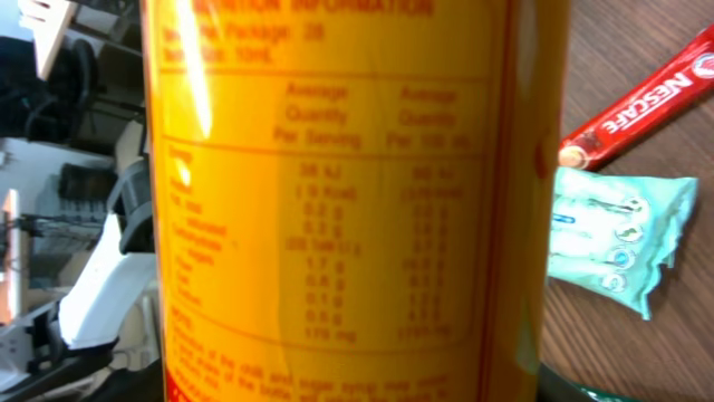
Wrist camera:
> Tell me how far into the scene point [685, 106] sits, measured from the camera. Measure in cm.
Around 22.0 cm.
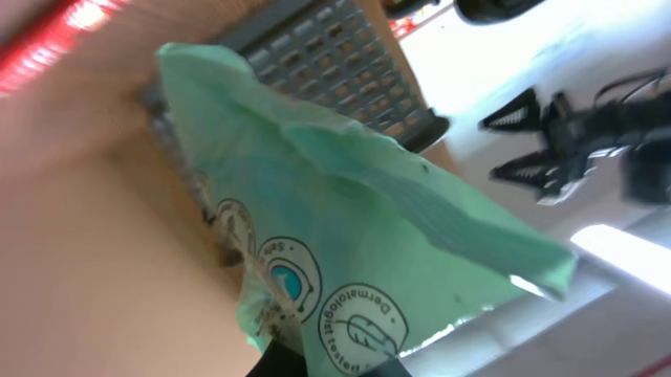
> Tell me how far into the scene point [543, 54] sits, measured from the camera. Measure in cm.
Around 234.2 cm.
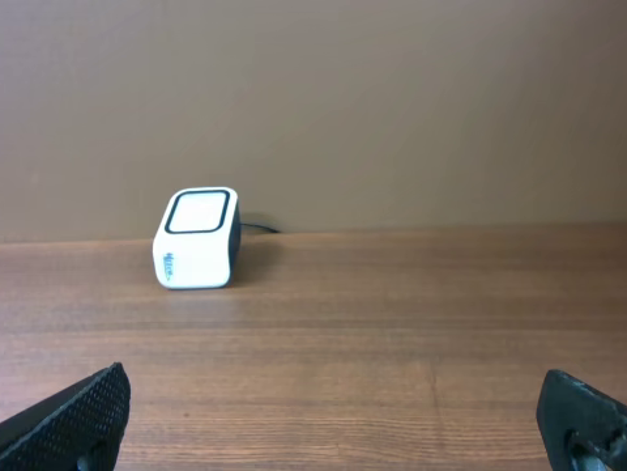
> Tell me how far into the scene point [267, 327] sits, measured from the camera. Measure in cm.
Around 43.7 cm.
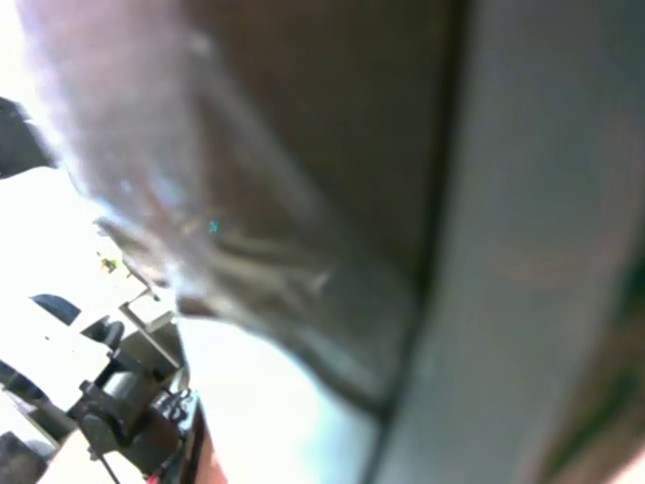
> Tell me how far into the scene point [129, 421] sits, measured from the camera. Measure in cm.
Around 48.3 cm.
